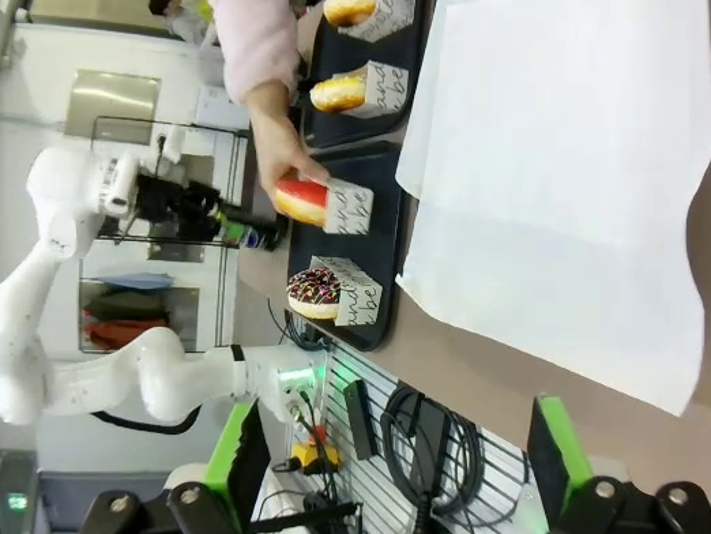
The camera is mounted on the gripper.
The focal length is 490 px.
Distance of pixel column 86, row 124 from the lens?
3337 mm.

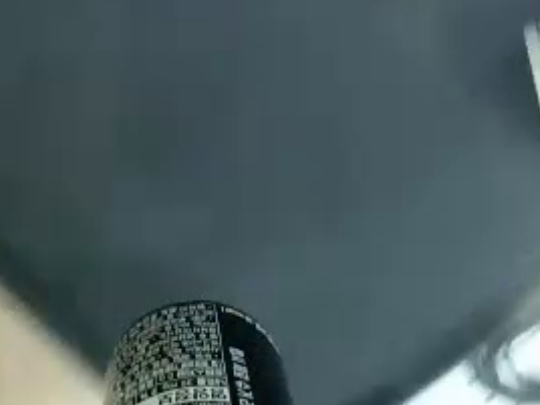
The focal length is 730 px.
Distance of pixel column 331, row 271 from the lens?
284 mm.

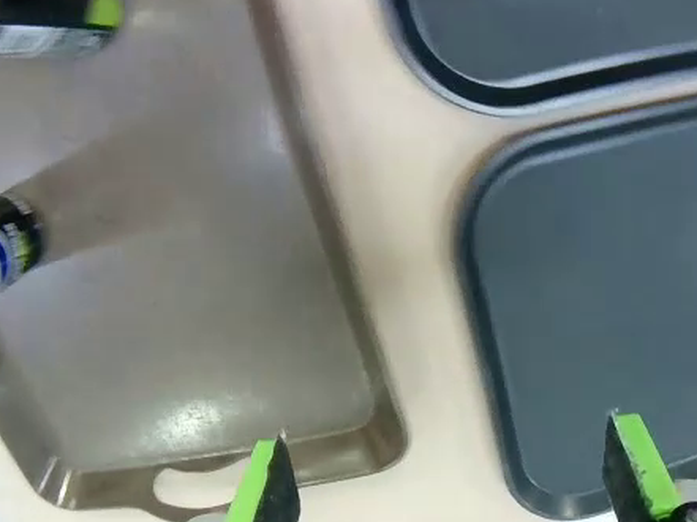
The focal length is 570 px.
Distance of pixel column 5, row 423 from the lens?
353 mm.

